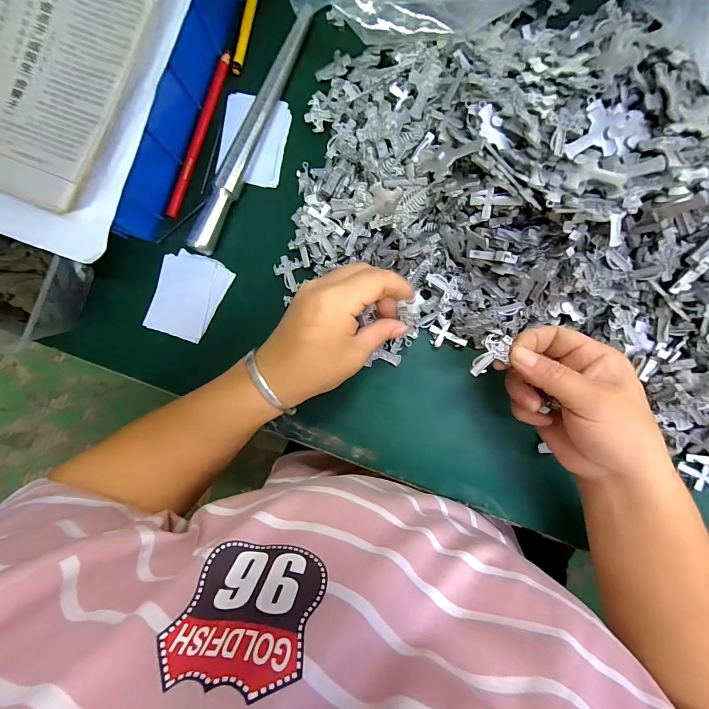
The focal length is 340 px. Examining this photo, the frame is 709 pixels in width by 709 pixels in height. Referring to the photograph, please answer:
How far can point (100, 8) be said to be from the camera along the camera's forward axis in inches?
8.72

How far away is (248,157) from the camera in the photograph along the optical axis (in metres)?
0.308

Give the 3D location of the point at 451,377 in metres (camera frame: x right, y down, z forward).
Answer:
(0.089, 0.021, 0.311)

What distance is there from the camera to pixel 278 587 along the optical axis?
0.490 feet

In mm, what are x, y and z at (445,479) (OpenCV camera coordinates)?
(83, 113, 306)

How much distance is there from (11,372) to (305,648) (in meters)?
1.527

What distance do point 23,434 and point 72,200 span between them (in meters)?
1.440

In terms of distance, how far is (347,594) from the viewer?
0.155 metres

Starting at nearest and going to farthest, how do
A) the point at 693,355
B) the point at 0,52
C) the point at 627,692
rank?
1. the point at 627,692
2. the point at 0,52
3. the point at 693,355

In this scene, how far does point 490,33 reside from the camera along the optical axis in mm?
260

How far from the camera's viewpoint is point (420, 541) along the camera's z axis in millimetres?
206

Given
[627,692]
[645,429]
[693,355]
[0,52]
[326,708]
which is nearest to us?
[326,708]

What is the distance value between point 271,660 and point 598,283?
30.6 cm

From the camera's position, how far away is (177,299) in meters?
0.320

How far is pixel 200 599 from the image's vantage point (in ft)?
0.476

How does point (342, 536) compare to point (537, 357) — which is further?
point (537, 357)

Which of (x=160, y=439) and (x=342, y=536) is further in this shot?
(x=160, y=439)

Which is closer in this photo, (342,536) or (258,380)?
(342,536)

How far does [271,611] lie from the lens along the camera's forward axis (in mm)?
139

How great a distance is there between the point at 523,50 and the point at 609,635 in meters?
0.390

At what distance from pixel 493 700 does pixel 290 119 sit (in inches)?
17.00

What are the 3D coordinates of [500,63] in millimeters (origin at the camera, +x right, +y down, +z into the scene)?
(104, -207, 240)

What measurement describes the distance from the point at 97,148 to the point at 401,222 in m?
0.215
